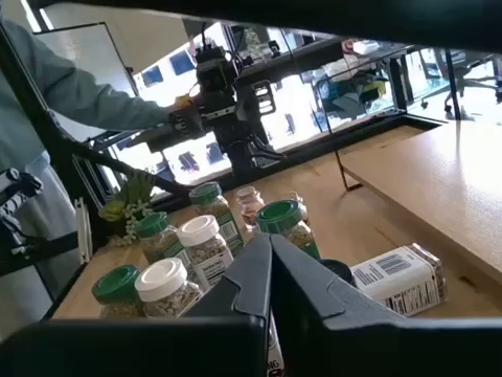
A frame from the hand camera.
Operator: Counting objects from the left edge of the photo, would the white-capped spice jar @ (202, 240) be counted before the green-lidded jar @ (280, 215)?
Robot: Yes.
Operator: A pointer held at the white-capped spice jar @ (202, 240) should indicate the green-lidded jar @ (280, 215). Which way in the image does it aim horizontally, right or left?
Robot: Right.
